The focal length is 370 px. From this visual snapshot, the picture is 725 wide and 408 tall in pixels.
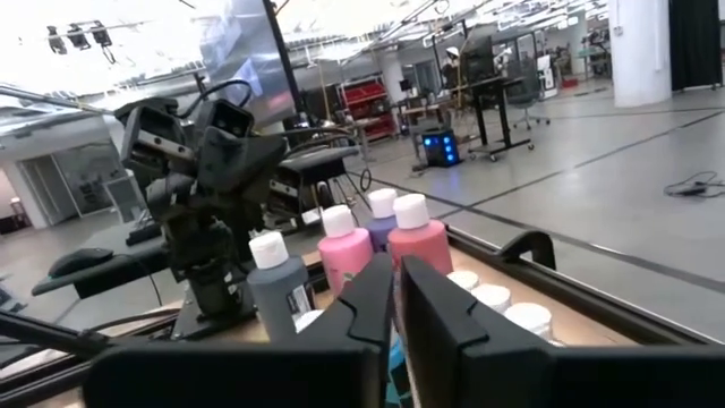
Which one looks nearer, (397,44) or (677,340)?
(677,340)

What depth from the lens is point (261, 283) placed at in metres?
0.298

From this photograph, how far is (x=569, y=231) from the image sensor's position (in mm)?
2404

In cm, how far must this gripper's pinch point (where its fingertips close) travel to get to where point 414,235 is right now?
19.9

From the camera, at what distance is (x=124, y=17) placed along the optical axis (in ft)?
14.077

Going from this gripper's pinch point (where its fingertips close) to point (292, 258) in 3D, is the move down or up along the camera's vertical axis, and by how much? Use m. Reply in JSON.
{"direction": "down", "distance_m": 0.027}

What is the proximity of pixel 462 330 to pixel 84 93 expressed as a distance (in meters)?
5.619

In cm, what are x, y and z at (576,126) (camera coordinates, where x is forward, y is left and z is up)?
(511.2, -298.7, 110.4)

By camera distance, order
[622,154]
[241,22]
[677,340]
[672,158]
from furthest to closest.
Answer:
[622,154] → [672,158] → [241,22] → [677,340]

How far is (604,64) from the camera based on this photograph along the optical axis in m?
5.735

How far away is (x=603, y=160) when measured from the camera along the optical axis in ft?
11.508

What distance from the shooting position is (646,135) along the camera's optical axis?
387.9 centimetres

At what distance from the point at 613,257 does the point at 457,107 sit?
339.0 centimetres

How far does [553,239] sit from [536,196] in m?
0.824

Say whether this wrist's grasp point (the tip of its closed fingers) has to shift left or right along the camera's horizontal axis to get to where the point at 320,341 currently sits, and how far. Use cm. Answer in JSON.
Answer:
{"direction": "left", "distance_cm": 1.7}

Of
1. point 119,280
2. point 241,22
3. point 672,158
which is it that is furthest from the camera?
point 672,158

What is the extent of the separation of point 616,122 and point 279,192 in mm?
5625

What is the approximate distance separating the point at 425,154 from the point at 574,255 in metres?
3.500

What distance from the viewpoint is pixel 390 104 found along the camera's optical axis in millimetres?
5449

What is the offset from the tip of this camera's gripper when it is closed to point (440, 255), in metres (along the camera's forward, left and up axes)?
(0.195, -0.054, -0.022)

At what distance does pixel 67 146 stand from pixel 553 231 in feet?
17.332

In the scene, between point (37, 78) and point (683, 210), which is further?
point (37, 78)

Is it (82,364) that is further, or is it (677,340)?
(82,364)

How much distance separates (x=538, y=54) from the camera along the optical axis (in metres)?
5.530

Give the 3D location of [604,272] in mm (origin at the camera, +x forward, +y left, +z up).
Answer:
(1887, -1250, -344)

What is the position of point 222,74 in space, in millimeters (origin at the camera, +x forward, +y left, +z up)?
(1144, 432, 409)

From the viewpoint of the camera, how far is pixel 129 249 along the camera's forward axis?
848 millimetres
